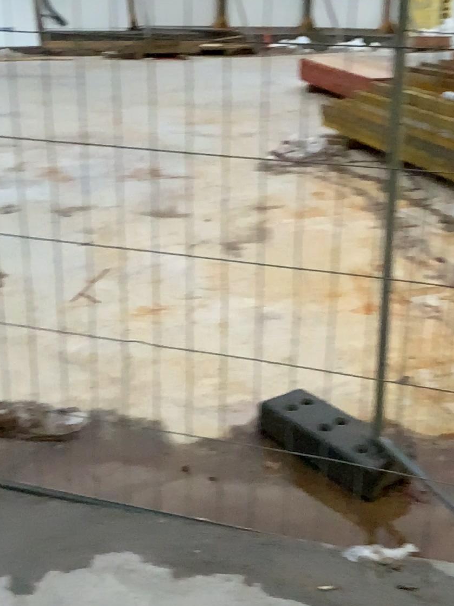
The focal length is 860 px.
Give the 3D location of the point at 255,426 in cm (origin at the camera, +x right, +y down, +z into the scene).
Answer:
(12, 51, 356)

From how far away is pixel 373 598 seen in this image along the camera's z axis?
2285mm

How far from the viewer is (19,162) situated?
259cm

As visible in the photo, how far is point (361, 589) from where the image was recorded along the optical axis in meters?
2.32

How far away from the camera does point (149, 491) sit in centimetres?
308

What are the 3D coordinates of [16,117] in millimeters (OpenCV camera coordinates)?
(-616, -541, 2530)

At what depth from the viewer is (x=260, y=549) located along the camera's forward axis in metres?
2.51

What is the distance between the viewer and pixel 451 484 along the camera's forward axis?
3.21 meters

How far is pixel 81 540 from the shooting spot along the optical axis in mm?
2573

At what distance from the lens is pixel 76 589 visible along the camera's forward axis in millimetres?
2346

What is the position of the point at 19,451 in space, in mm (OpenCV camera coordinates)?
(-785, 562, 3313)

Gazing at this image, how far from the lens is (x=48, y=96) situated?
251 centimetres
